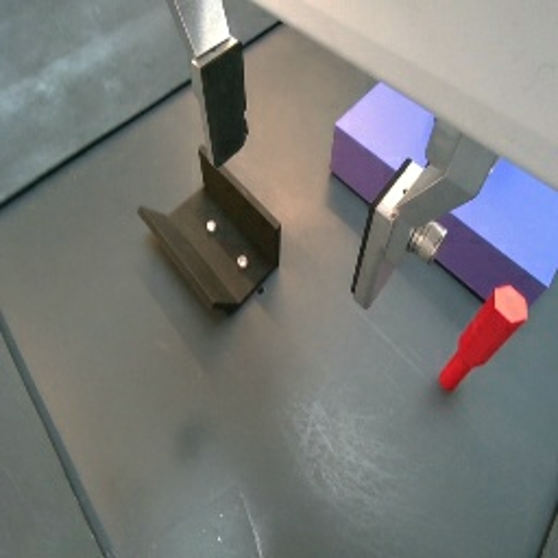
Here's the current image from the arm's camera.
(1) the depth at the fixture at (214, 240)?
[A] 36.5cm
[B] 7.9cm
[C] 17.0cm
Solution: [A] 36.5cm
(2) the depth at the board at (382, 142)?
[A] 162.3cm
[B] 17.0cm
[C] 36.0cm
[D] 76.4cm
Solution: [C] 36.0cm
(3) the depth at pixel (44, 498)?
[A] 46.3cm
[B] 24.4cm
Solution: [B] 24.4cm
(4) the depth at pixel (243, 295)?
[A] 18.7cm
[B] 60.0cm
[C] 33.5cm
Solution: [C] 33.5cm
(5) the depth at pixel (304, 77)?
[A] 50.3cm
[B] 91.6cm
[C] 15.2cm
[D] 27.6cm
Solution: [A] 50.3cm
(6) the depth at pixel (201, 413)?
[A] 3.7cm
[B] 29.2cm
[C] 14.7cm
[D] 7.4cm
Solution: [B] 29.2cm
